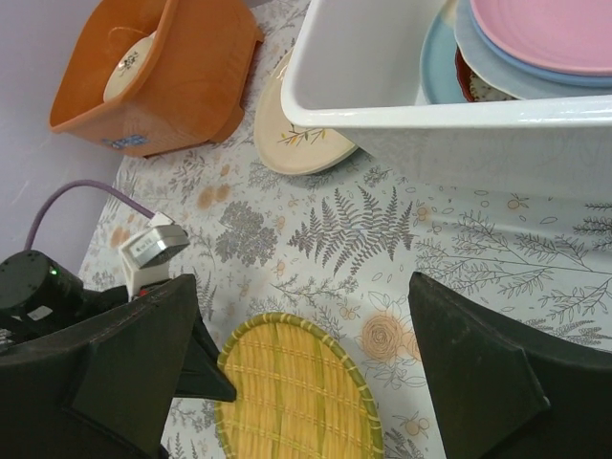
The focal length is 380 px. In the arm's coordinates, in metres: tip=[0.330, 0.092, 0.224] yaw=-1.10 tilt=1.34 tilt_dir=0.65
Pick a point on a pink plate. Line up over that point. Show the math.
Pink plate: at (559, 35)
Where the gripper would land: (461, 340)
Error right in the picture: about 0.114 m
Error up in the picture: about 0.161 m
Picture right, in the arm's axes = (cos(yaw), sin(yaw)) = (cos(-1.10), sin(-1.10)) = (0.454, -0.891)
Picture up, in the arm's axes = (-sin(yaw), cos(yaw)) = (0.891, 0.454)
Move = error right * picture right + error up * picture up = 0.114 * (0.454, -0.891) + 0.161 * (0.891, 0.454) = (0.195, -0.028) m
Goal = tip + move = (0.330, 0.092) + (0.195, -0.028) = (0.525, 0.064) m
Distance to move = sqrt(0.195^2 + (-0.028)^2) = 0.197 m
Lined up to begin with (within 0.02 m)? 0.197 >= 0.02, so no
